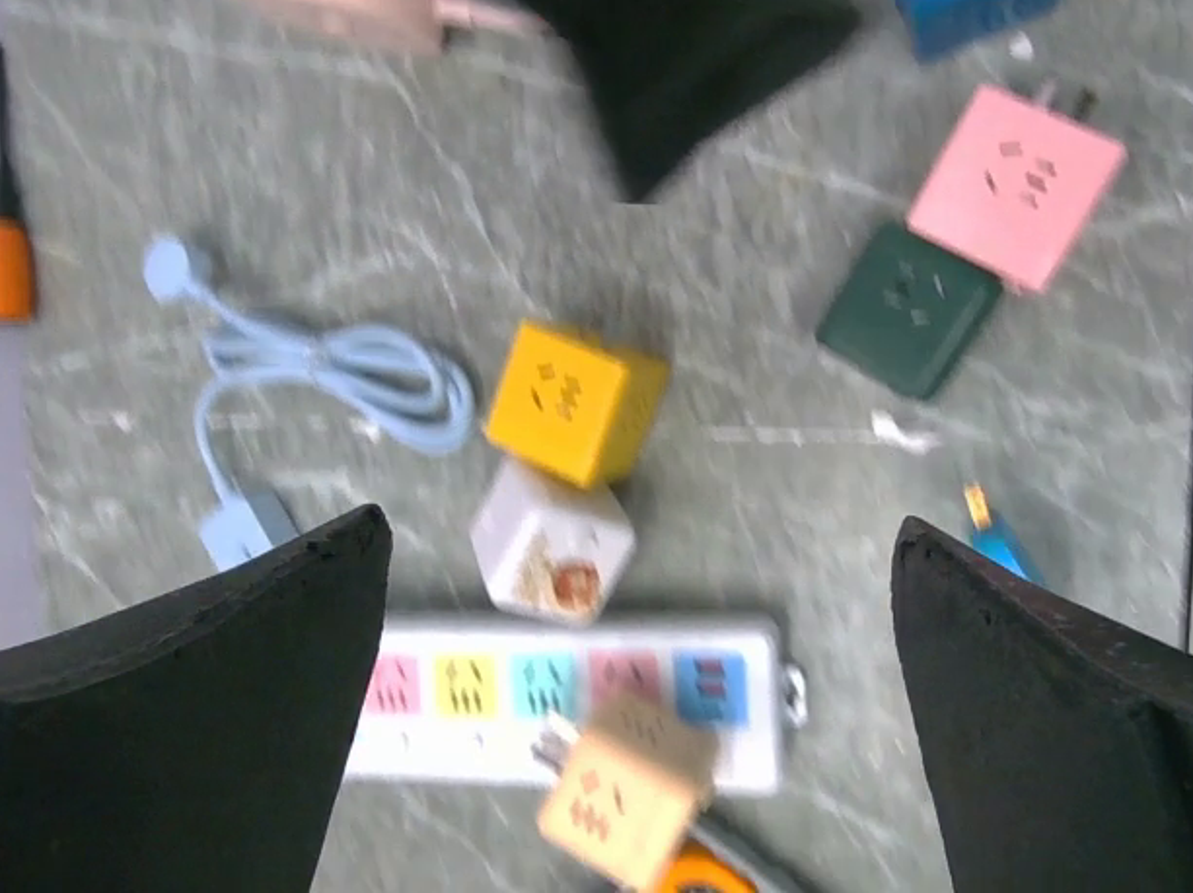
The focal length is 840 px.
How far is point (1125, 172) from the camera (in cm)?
35.5
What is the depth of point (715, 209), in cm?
41.2
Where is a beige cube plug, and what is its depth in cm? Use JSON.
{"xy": [627, 802], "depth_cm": 34.4}
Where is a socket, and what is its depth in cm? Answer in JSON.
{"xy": [493, 689], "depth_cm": 41.9}
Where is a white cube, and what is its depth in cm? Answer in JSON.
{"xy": [547, 537], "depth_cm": 37.5}
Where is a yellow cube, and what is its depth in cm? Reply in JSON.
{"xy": [577, 403], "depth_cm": 37.8}
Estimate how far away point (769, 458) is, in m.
0.413
